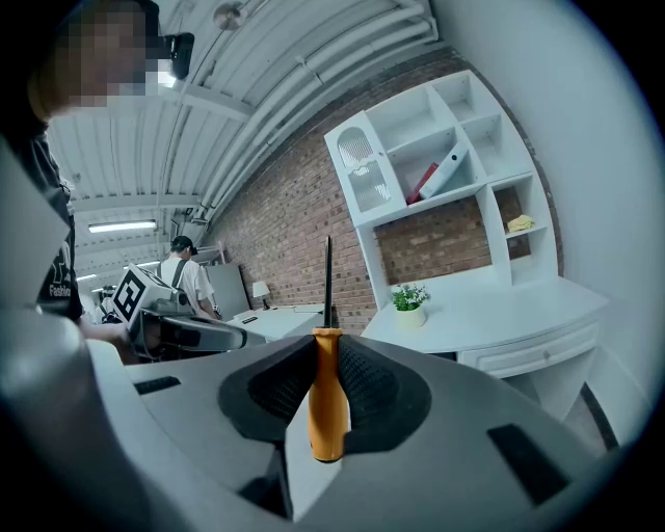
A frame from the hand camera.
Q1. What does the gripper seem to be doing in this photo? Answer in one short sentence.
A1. It is holding a tool upright between its jaws.

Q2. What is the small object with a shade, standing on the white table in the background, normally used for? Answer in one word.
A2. Lighting

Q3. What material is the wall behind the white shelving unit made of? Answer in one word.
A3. Brick

Q4. the depth at the orange handle seen at column 325, row 405? Tell me briefly.
A4. 9 centimetres, roughly.

Q5. Could you tell me how far apart the spot at pixel column 294, row 314 and the orange handle seen at column 325, row 405 really are? Tell me briefly.
A5. Roughly 138 centimetres in a straight line.

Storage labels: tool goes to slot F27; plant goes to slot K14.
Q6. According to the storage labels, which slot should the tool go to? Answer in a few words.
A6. Slot F27

